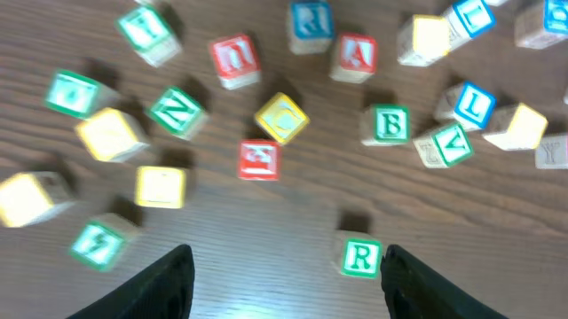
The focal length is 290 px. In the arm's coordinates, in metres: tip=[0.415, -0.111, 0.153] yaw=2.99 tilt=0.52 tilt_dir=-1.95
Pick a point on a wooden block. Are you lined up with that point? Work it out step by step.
Wooden block: pixel (282, 120)
Going straight down, the gripper lands at: (261, 207)
Gap right in the picture ≈ 0.015 m
Gap up in the picture ≈ 0.072 m
Picture right, in the arm's axes = (cos(yaw), sin(yaw)) = (cos(2.99), sin(2.99)) = (-0.989, 0.151)
Picture up, in the arm's axes = (-sin(yaw), cos(yaw)) = (-0.151, -0.989)
Move = gap right * picture right + gap up * picture up = 0.015 * (-0.989, 0.151) + 0.072 * (-0.151, -0.989) = (-0.026, -0.069) m
New position = tip + move = (0.415, -0.111) + (-0.026, -0.069) = (0.389, -0.180) m
Length of the move = sqrt((-0.026)^2 + (-0.069)^2) = 0.074 m
Lined up (within 0.02 m)? 0.074 >= 0.02, so no
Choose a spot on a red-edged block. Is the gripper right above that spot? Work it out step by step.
Red-edged block: pixel (259, 162)
Going straight down, the gripper lands at: (261, 207)
Gap right in the picture ≈ -0.003 m
Gap up in the picture ≈ 0.039 m
Picture right, in the arm's axes = (cos(yaw), sin(yaw)) = (cos(2.99), sin(2.99)) = (-0.989, 0.151)
Picture up, in the arm's axes = (-sin(yaw), cos(yaw)) = (-0.151, -0.989)
Move = gap right * picture right + gap up * picture up = -0.003 * (-0.989, 0.151) + 0.039 * (-0.151, -0.989) = (-0.003, -0.039) m
New position = tip + move = (0.415, -0.111) + (-0.003, -0.039) = (0.412, -0.150) m
Length of the move = sqrt((-0.003)^2 + (-0.039)^2) = 0.039 m
Lined up (within 0.02 m)? 0.039 >= 0.02, so no
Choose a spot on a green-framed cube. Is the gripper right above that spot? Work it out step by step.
Green-framed cube: pixel (178, 112)
Going straight down, the gripper lands at: (261, 207)
Gap right in the picture ≈ -0.064 m
Gap up in the picture ≈ 0.076 m
Picture right, in the arm's axes = (cos(yaw), sin(yaw)) = (cos(2.99), sin(2.99)) = (-0.989, 0.151)
Picture up, in the arm's axes = (-sin(yaw), cos(yaw)) = (-0.151, -0.989)
Move = gap right * picture right + gap up * picture up = -0.064 * (-0.989, 0.151) + 0.076 * (-0.151, -0.989) = (0.052, -0.085) m
New position = tip + move = (0.415, -0.111) + (0.052, -0.085) = (0.467, -0.196) m
Length of the move = sqrt(0.052^2 + (-0.085)^2) = 0.100 m
Lined up (within 0.02 m)? 0.100 >= 0.02, so no
